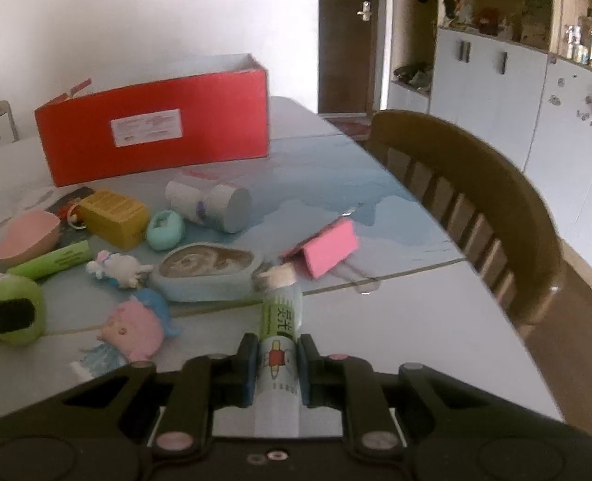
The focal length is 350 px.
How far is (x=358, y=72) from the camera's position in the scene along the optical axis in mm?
2757

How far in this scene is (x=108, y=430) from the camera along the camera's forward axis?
0.05 meters

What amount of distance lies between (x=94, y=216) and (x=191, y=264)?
0.387ft

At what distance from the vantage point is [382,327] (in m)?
0.21

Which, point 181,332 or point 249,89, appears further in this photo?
point 249,89

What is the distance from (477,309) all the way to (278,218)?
0.17 meters

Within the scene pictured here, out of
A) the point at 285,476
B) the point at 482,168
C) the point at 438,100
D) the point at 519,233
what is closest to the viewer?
the point at 285,476

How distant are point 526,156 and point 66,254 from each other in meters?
2.01

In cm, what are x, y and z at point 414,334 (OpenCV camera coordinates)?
(7.5, 5.8, 20.4)

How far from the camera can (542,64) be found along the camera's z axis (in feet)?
4.16

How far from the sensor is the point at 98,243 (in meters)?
0.27

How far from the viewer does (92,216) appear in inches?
10.33

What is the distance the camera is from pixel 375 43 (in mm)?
2593

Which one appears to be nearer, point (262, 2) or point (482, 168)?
point (482, 168)

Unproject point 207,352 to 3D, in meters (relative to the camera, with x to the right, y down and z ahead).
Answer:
(-0.050, 0.063, 0.186)

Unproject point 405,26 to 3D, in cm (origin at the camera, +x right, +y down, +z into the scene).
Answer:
(92.6, -179.0, 241.5)

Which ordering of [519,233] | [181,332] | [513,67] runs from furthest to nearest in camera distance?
[513,67], [519,233], [181,332]

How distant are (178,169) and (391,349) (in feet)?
1.00

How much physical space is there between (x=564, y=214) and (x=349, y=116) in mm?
1996

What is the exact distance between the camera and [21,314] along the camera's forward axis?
0.16 m

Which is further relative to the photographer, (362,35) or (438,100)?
(362,35)

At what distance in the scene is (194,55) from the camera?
112.5 centimetres

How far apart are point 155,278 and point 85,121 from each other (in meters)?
0.24
